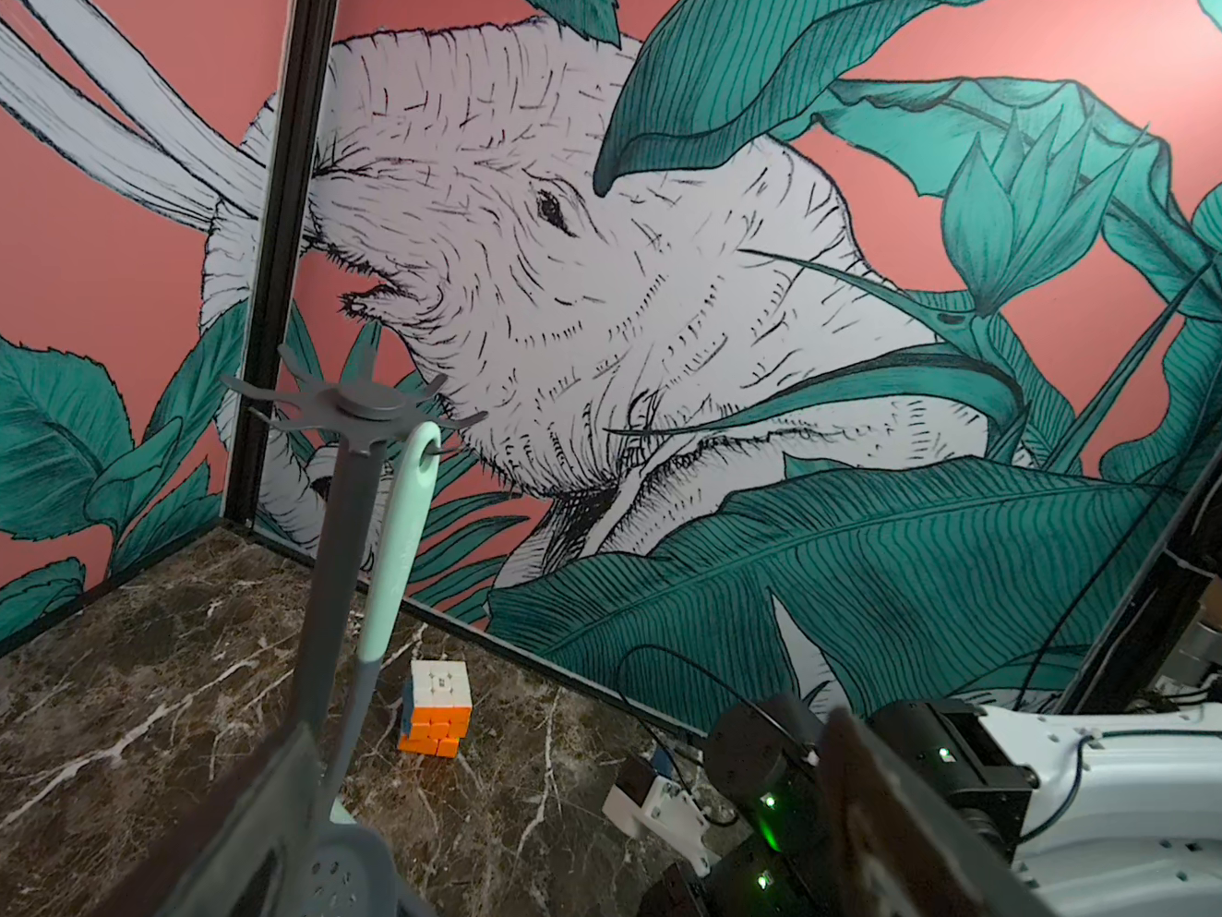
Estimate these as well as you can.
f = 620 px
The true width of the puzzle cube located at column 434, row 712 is 6 cm.
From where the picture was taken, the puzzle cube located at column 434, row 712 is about 58 cm away.
